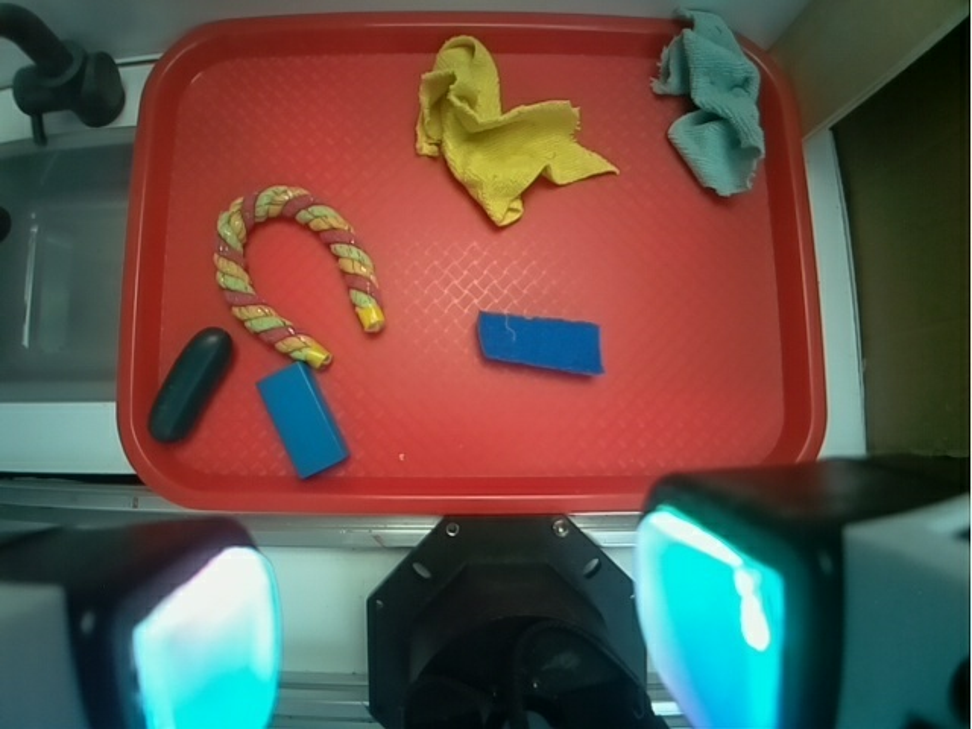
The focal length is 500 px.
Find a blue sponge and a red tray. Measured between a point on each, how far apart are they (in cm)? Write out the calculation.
Blue sponge: at (541, 343), depth ≈ 28.0 cm
Red tray: at (456, 456), depth ≈ 28.8 cm
Difference in the image plane ≈ 8.0 cm
Depth difference = 28.8 − 28.0 = 0.8 cm
Distance = √(difference in the image plane² + depth difference²) = √(8.0² + 0.8²) = 8.0 cm
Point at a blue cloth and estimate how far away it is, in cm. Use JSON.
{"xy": [714, 105], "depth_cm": 28.6}
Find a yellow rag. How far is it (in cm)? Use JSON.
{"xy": [501, 131], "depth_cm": 28.6}
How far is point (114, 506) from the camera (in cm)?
28.4
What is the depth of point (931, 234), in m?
0.254
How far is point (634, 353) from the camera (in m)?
0.297
